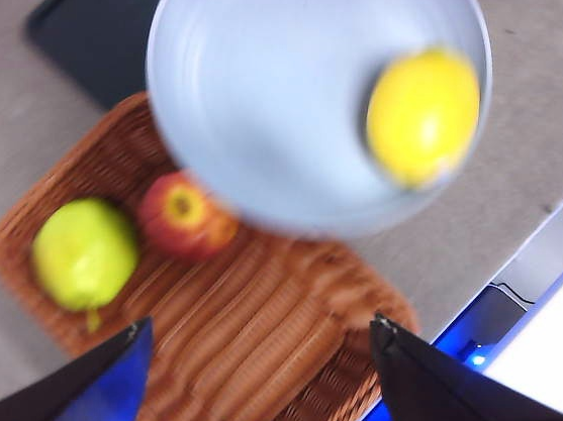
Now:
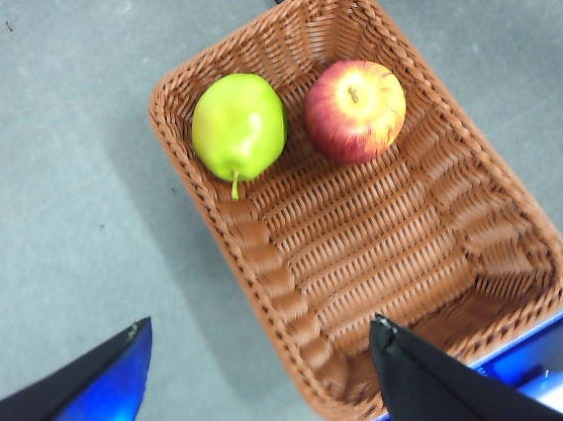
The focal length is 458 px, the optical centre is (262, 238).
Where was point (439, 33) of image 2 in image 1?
hidden
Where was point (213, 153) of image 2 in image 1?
[62, 291]
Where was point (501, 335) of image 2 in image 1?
[367, 397]
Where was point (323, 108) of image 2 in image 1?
[157, 224]
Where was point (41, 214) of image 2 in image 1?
out of view
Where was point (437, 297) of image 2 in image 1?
[317, 360]
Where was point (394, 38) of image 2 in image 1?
hidden
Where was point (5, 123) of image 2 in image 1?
out of view
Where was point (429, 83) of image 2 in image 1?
hidden
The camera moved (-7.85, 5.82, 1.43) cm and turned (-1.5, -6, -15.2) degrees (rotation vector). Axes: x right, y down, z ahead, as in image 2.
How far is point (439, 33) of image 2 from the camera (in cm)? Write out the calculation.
Same point in image 1: hidden, so can't triangulate
Estimated depth ≈ 40.4 cm
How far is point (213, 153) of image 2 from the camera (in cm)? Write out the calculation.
Same point in image 1: (62, 291)
Lens distortion: small
With the camera's turn undone = (62, 291) rotated by (1.5, 6, 15.2) degrees = (112, 231)
Parallax in x = 112 − 213 = -101 px
Pixels from centre = 112 − 262 = -150 px
Depth = (focal length × move right − pixels from centre × move ahead) ÷ parallax = (458 × (-7.85) − (-150) × 1.43) ÷ (-101) = (-3595.3 − (-214.5)) ÷ (-101) = -3380.8 ÷ (-101) = 33.5 cm
